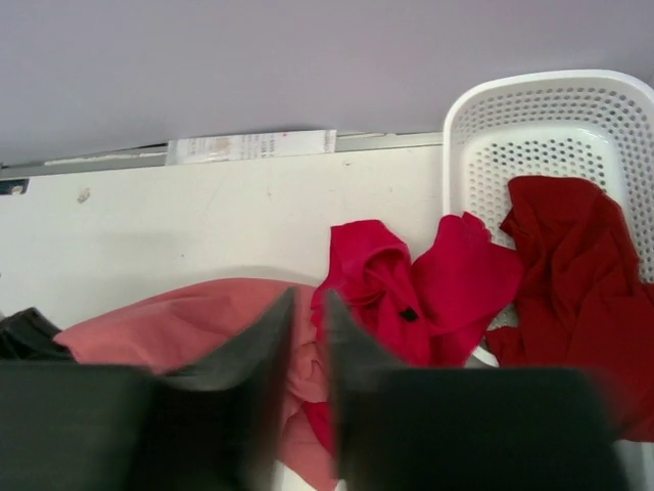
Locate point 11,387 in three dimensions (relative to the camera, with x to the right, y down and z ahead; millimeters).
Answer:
(-26, 11, 32)

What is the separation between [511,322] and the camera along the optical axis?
46.6cm

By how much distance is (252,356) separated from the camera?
8.2 centimetres

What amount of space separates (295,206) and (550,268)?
360 millimetres

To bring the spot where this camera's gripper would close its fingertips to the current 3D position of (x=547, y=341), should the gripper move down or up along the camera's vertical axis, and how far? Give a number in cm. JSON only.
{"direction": "down", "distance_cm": 7.3}

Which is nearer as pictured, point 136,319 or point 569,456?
point 569,456

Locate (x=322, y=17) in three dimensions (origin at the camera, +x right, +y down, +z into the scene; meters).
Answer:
(-0.006, -0.264, 0.449)

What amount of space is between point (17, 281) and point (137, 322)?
484 mm

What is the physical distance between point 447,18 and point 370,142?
0.224 metres

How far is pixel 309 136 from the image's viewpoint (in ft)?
2.174

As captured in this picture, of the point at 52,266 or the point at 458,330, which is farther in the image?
the point at 52,266

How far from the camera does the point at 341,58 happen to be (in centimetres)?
50.9

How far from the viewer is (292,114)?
24.77 inches

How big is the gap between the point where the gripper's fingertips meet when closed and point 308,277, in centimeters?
43.9

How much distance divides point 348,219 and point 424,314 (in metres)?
0.206

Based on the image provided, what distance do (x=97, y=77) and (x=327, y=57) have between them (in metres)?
0.338

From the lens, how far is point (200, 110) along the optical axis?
2.090 feet

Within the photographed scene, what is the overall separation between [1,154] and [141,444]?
103.8cm

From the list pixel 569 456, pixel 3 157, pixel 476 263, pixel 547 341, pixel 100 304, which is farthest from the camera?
pixel 3 157

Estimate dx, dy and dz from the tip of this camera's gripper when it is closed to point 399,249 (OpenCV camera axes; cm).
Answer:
(9.1, -2.0, 32.4)

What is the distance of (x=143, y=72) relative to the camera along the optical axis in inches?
21.87

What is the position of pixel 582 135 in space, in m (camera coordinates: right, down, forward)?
(0.345, -0.156, 0.534)

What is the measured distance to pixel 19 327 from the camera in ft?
1.211

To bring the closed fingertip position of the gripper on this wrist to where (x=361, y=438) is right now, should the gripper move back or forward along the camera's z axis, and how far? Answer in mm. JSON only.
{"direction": "back", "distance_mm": 104}

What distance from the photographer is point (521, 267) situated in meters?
0.473

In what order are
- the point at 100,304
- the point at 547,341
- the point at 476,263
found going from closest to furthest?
the point at 547,341 < the point at 476,263 < the point at 100,304

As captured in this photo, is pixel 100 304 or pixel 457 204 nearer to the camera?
pixel 457 204
